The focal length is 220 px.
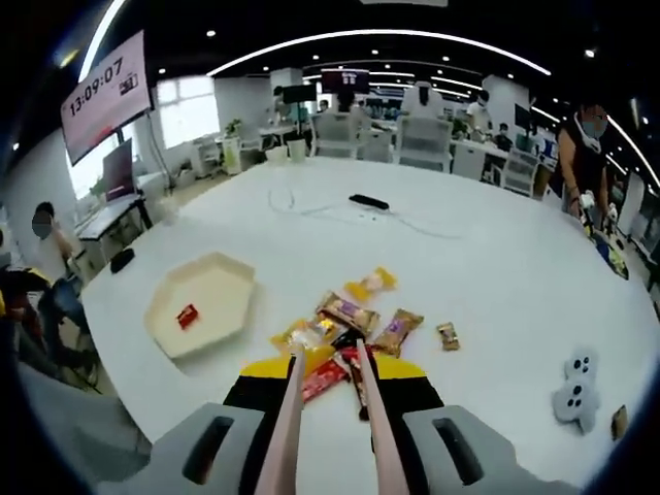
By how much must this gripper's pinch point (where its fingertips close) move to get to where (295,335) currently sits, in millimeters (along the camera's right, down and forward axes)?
(-59, 44, 129)

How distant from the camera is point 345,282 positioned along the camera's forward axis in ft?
1.158

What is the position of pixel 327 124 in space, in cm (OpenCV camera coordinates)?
(-5.9, -122.0, 176.1)

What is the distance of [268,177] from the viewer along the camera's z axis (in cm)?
83.7

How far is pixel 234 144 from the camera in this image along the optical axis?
321.5 centimetres

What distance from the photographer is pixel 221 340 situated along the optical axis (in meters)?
0.260

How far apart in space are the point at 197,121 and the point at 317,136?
3867mm

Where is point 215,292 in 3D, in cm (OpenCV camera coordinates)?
(-20.4, 6.3, 33.2)

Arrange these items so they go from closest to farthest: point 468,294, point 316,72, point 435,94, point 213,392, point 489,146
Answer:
point 213,392 → point 468,294 → point 435,94 → point 489,146 → point 316,72

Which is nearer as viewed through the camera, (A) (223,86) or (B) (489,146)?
(B) (489,146)

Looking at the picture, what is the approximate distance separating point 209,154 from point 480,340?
4.922 m

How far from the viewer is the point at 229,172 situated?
364.1cm

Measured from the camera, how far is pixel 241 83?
4027 millimetres

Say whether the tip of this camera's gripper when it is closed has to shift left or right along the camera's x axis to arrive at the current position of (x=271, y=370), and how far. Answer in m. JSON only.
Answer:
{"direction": "left", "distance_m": 0.037}

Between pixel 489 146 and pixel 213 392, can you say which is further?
pixel 489 146

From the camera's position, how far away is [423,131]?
1.438m

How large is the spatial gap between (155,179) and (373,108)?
561.7 cm

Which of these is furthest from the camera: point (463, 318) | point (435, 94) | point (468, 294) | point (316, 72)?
point (316, 72)

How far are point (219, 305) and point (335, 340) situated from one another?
19.5 centimetres

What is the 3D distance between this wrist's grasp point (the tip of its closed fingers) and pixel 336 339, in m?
0.140

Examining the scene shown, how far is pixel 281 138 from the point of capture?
129.61 inches

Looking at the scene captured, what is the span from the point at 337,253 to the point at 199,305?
269mm

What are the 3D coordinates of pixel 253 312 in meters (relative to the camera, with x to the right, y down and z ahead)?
(-0.121, 0.086, 0.306)

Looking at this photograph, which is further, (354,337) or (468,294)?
(468,294)

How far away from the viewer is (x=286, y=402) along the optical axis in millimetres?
61

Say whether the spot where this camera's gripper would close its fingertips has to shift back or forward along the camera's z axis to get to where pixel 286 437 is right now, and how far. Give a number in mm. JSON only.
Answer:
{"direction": "back", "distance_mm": 82}

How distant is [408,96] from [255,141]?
2.669m
